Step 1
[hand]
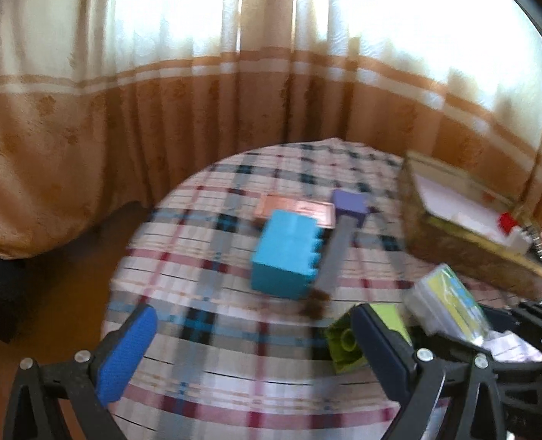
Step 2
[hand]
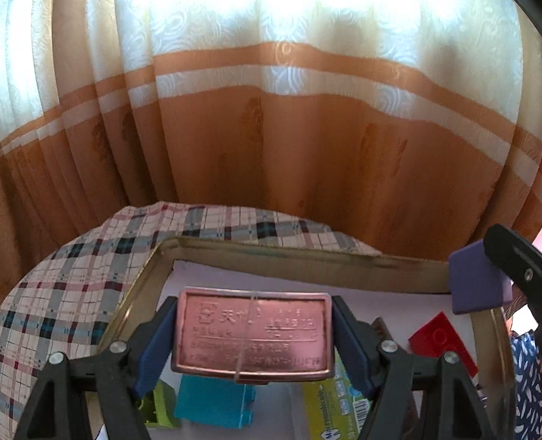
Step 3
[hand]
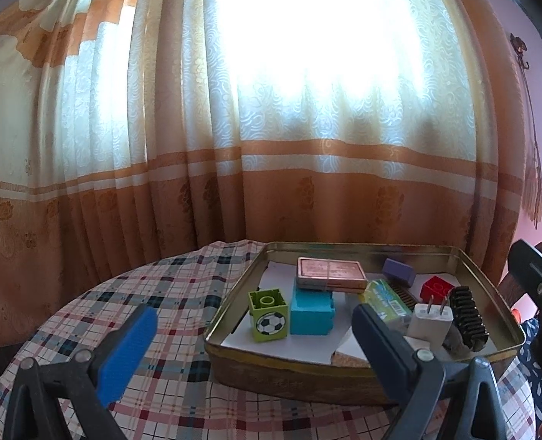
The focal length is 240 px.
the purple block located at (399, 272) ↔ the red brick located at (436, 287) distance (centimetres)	5
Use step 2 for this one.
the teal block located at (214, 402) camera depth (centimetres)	10
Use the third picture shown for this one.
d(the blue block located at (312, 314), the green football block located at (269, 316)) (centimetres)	4
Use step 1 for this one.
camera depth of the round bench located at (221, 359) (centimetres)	12
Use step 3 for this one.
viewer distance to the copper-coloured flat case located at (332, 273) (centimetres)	24
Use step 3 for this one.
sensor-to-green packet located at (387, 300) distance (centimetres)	21
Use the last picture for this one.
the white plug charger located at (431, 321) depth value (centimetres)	15
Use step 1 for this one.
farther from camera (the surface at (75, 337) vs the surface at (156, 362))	surface at (75, 337)
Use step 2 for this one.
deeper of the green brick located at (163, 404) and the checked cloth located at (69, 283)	checked cloth
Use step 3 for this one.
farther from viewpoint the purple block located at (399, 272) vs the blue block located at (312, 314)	purple block
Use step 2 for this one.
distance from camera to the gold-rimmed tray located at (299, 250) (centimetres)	17
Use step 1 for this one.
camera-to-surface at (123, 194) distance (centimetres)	105
